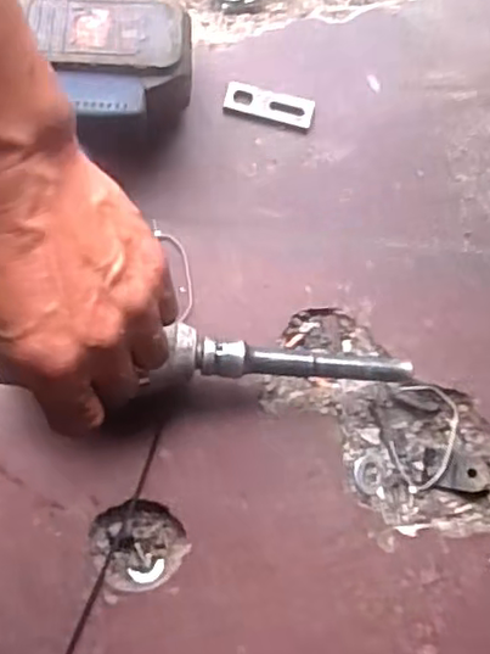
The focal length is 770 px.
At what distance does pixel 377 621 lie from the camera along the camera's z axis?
0.480 meters

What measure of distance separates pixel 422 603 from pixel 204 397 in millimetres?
170

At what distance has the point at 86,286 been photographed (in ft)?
0.962

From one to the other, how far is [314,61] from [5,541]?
1.232 ft

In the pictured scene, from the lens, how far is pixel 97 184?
1.001 feet

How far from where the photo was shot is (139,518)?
0.489 meters

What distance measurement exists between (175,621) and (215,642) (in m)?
0.025

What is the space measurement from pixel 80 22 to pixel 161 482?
0.951ft

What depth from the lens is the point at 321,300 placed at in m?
0.515

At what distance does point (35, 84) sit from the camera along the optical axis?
264 mm

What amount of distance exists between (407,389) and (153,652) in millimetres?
219

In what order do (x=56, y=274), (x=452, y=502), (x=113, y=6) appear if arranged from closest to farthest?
(x=56, y=274)
(x=113, y=6)
(x=452, y=502)

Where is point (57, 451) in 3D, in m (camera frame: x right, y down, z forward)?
(-0.117, 0.075, 0.484)

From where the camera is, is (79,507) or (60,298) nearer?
(60,298)

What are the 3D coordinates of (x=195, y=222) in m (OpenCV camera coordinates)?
(-0.035, -0.073, 0.520)

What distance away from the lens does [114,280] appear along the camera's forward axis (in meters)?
0.299

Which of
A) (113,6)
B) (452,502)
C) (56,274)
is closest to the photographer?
(56,274)

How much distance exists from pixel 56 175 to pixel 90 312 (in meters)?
0.054

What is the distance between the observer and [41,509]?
0.477 metres

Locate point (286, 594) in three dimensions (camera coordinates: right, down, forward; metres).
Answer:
(0.022, 0.152, 0.481)

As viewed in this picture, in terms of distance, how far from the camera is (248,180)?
523mm

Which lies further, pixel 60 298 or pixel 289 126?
pixel 289 126

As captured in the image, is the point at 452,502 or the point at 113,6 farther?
the point at 452,502
